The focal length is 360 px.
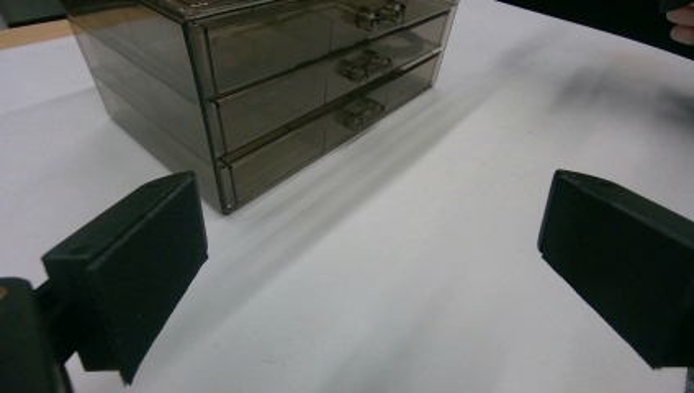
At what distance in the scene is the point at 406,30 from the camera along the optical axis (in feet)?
0.806

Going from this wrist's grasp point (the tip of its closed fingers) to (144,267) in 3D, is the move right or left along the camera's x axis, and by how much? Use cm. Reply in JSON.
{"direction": "left", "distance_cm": 4.9}

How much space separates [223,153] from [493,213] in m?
0.162

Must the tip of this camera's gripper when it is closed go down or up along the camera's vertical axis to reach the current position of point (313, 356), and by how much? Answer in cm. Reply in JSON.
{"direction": "down", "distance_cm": 6.5}

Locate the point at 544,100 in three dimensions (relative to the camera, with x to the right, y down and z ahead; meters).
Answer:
(0.190, -0.092, 0.339)

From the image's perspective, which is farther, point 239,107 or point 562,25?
point 562,25

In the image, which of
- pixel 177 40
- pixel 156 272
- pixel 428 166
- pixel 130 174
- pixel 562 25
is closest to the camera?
pixel 156 272

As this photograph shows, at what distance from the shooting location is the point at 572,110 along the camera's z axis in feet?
1.087

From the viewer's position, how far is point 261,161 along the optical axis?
0.196m

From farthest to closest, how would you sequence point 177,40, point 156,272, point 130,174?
point 130,174, point 177,40, point 156,272

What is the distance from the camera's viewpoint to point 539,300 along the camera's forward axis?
18.1 cm

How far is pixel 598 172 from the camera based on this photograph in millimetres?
265

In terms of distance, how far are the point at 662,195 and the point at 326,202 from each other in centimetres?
24.3

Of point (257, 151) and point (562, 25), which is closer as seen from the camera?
point (257, 151)

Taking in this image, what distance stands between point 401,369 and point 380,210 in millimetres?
91

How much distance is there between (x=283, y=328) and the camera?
156mm

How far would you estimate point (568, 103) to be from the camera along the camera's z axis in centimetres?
34.2

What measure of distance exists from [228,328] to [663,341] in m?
0.144

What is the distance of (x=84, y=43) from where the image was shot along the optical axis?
0.678 feet

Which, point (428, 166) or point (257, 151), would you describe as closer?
point (257, 151)

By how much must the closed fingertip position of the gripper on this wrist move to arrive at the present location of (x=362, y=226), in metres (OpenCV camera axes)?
(-0.001, 0.015, 0.091)

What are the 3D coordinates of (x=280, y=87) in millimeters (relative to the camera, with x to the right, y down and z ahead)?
(-33, -55, 179)

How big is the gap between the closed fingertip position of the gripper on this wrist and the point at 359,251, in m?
0.083

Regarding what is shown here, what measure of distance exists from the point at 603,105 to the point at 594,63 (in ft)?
0.397

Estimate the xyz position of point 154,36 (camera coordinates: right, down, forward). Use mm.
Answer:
(-79, -66, 145)

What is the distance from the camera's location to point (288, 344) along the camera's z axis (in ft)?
0.496

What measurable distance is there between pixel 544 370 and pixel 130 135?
0.903 feet
